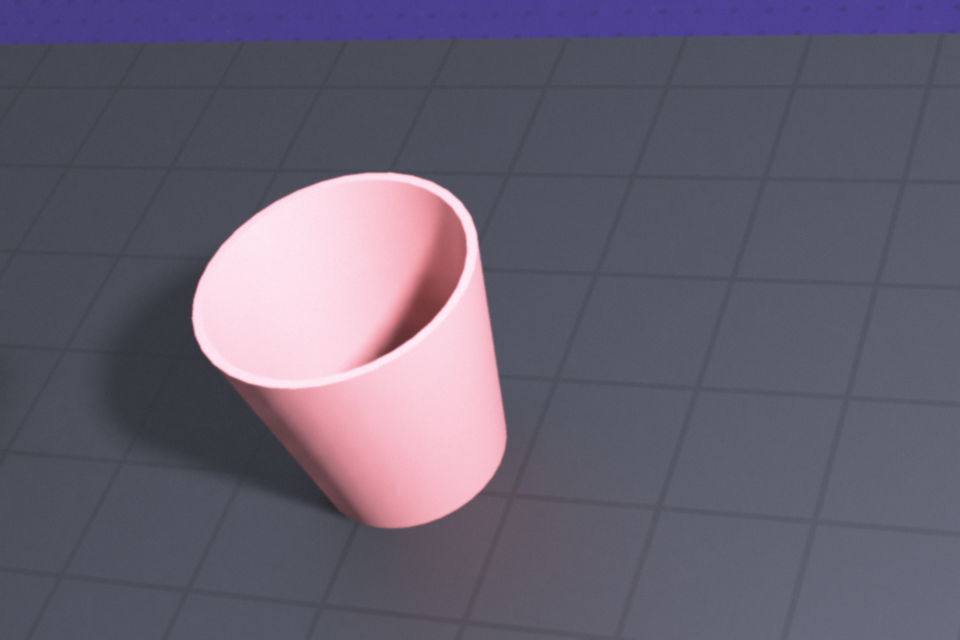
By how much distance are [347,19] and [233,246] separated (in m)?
1.45

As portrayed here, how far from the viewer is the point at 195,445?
704 millimetres

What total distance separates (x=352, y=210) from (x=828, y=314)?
15.8 centimetres

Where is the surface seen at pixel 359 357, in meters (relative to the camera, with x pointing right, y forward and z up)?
(-0.040, 0.683, -0.012)

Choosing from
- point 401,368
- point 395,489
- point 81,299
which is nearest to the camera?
point 401,368

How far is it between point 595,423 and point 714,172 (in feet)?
0.39

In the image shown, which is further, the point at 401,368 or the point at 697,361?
the point at 697,361

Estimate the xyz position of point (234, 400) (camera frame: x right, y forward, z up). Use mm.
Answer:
(-85, 714, -28)

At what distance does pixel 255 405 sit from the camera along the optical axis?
0.61m

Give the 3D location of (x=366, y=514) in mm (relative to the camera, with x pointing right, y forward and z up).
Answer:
(-36, 649, -62)

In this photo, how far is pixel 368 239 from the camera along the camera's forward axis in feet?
2.16

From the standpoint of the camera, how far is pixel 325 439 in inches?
24.05

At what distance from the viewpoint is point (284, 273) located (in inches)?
25.85

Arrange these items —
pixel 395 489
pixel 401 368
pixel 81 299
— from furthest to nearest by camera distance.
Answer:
pixel 81 299 → pixel 395 489 → pixel 401 368

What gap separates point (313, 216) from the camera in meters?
0.65

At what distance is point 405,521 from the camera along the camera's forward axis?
649mm

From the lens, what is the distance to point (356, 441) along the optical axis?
61.0 cm

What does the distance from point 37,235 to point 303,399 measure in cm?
25.7

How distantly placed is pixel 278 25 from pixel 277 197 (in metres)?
1.34

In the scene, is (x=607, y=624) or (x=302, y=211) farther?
(x=302, y=211)

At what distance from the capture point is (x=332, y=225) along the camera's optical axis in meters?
0.66

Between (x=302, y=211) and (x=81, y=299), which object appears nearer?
(x=302, y=211)

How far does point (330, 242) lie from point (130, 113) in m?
0.22
